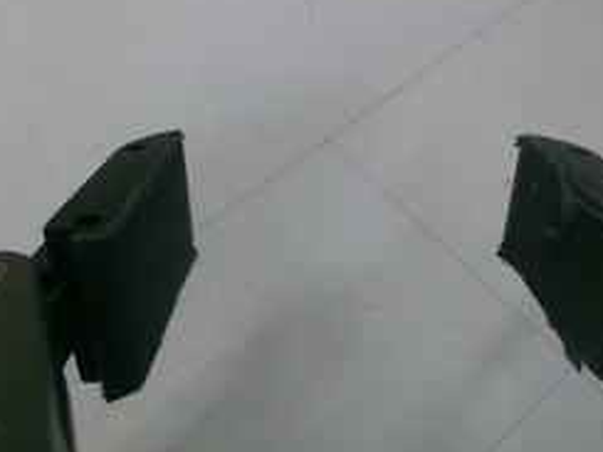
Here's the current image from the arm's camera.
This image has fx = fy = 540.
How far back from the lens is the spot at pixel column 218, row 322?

5.5 in.

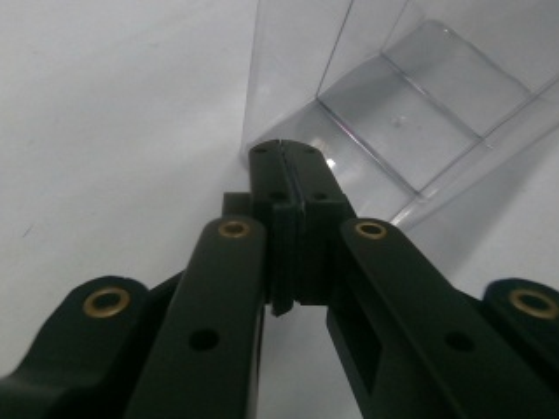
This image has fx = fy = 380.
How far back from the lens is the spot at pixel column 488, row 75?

7.2 in.

